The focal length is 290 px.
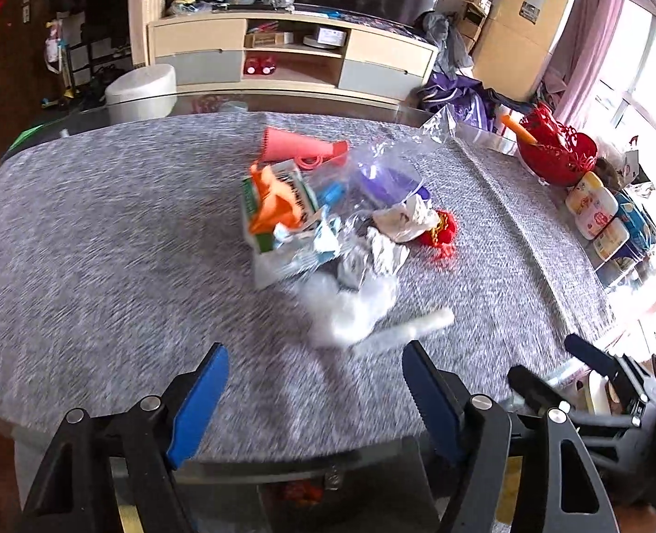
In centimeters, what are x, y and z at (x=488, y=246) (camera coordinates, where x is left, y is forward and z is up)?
(-17.5, 27.6, 2.3)

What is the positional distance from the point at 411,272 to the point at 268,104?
1.112 feet

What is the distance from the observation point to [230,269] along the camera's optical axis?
19.9cm

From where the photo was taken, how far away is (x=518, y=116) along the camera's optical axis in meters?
1.247

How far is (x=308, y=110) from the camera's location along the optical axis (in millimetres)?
396

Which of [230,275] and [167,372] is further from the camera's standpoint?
[230,275]

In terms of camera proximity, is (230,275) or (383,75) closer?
(230,275)

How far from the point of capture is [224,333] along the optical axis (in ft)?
0.559

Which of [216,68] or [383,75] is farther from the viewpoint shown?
[383,75]

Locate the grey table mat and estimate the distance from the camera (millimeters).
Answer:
(86, 261), 173 millimeters

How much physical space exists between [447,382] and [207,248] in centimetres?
18.8

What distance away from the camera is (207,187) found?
0.244 meters

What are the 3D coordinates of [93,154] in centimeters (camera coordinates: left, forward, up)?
(29.6, 25.0, 14.6)

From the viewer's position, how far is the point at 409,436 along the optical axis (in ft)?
0.505

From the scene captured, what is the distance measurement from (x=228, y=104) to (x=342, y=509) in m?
0.698

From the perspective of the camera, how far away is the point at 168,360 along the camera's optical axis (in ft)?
0.495

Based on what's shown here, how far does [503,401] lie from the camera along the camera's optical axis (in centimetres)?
17.6

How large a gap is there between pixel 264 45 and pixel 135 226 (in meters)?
1.389
